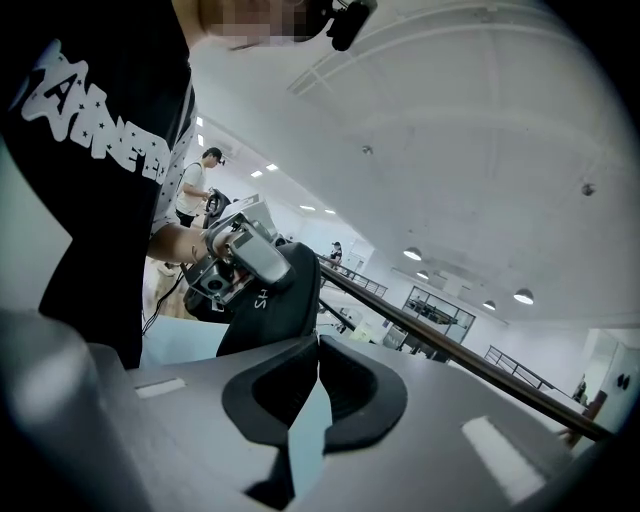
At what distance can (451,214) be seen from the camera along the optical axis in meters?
2.93

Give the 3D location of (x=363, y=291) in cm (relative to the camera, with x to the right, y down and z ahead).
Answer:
(26.1, 19.2, 85.6)

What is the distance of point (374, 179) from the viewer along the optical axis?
3285 mm

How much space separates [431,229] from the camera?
3.84 m

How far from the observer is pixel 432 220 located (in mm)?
3506

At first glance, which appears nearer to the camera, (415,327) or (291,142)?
(415,327)

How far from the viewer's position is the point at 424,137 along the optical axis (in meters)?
1.79

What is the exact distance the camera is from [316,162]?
124.76 inches

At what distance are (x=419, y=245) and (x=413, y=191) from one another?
2.51 m

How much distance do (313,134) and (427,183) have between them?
262.3cm

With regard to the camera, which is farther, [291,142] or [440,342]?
[291,142]

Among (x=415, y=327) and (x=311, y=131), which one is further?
(x=311, y=131)

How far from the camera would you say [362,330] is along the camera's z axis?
482 mm

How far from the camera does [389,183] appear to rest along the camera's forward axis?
3.19 metres

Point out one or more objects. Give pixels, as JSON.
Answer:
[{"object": "case", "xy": [275, 301]}]

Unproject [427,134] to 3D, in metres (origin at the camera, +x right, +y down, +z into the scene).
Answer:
(1.764, -2.033, 1.712)

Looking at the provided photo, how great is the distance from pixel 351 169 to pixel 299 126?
151.3 centimetres

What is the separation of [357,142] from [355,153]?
0.923 feet
